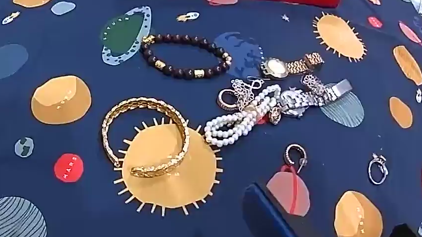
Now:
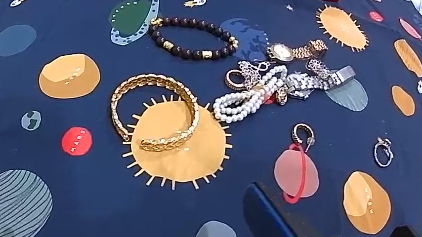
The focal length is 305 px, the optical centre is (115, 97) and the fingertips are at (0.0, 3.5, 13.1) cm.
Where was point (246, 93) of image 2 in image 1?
[238, 114]
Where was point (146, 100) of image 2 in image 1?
[137, 124]
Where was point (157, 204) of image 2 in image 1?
[148, 229]
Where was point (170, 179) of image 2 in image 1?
[160, 205]
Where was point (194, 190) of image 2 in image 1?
[184, 216]
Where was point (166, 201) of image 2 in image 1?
[156, 227]
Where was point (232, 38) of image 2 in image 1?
[225, 55]
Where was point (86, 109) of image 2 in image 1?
[78, 135]
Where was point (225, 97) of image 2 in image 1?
[217, 120]
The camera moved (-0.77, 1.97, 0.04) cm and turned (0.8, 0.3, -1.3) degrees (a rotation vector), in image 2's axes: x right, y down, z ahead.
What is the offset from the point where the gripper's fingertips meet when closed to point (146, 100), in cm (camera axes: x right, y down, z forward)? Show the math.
Same point in image 1: (137, 124)
Lens distortion: small
With the camera's turn undone = (137, 124) rotated by (-0.8, -0.3, 1.3) degrees = (135, 129)
Disparity in y = 129 − 100 = 29 px
Pixels from centre = 129 − 97 = 32 px
Depth = (focal length × move down − pixels from centre × move ahead) ÷ disparity = (305 × 1.97 − 32 × 0.04) ÷ 29 = (600.85 − 1.28) ÷ 29 = 599.57 ÷ 29 = 20.7 cm
Right of the camera = (x − centre x) × depth ÷ focal length = (146 − 115) × 20.7 ÷ 305 = 2.1 cm
Down from the camera = (y − centre y) × depth ÷ focal length = (100 − 97) × 20.7 ÷ 305 = 0.2 cm
Offset = (right, down, depth) − fingertips = (2.1, 0.2, 20.7) − (0.0, 3.5, 13.1) = (2.1, -3.3, 7.6) cm
Is that point where the fingertips would close? no
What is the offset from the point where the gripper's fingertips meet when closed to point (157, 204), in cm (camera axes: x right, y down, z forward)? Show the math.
Same point in image 1: (148, 229)
Lens distortion: too large to triangulate
Depth ≈ 16.3 cm
Right of the camera ≈ 2.3 cm
Down from the camera ≈ 6.0 cm
Offset = (right, down, depth) − fingertips = (2.3, 6.0, 16.3) − (0.0, 3.5, 13.1) = (2.3, 2.5, 3.2) cm
Is that point where the fingertips would close? no
